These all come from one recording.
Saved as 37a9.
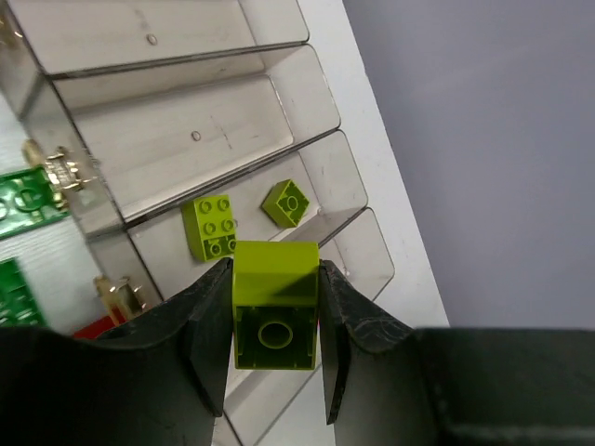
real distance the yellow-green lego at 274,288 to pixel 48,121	15 centimetres
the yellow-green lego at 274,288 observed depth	13 centimetres
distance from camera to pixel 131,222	25 centimetres
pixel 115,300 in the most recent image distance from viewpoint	20 centimetres
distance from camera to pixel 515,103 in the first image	46 centimetres
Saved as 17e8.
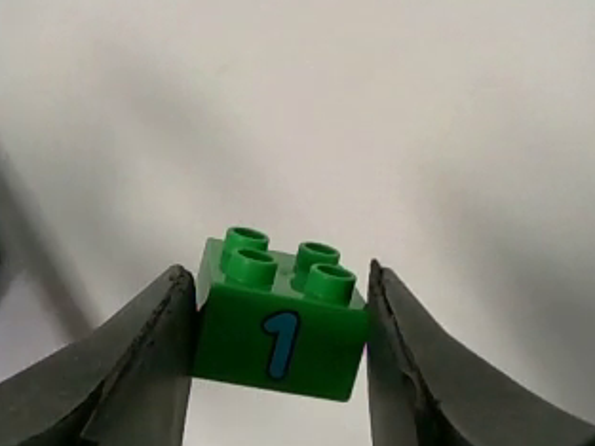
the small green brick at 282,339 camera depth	14 centimetres
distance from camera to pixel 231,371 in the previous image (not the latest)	29 centimetres
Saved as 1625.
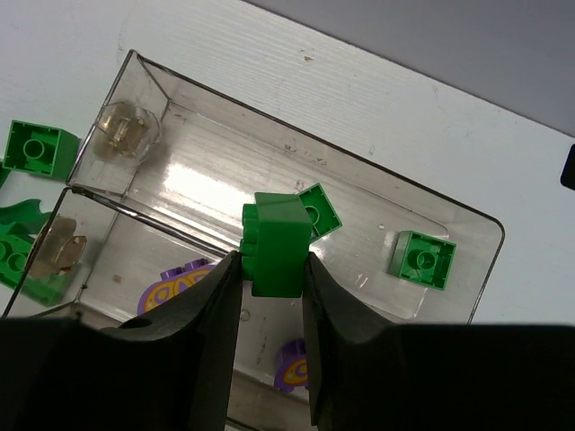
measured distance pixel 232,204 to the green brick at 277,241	13 centimetres
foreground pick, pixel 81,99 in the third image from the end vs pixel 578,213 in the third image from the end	pixel 81,99 in the third image from the end
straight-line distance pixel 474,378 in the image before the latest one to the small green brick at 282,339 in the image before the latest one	5 centimetres
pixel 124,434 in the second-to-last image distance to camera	9 centimetres
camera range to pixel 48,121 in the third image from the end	19 centimetres
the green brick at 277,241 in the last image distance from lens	13 centimetres
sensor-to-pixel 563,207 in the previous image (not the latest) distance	27 centimetres
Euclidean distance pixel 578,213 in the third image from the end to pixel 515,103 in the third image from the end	16 centimetres
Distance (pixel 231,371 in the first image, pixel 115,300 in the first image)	13 centimetres
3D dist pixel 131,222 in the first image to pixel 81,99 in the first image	8 centimetres
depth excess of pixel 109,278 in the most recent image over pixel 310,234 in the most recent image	11 centimetres
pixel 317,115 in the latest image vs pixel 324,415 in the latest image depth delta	18 centimetres
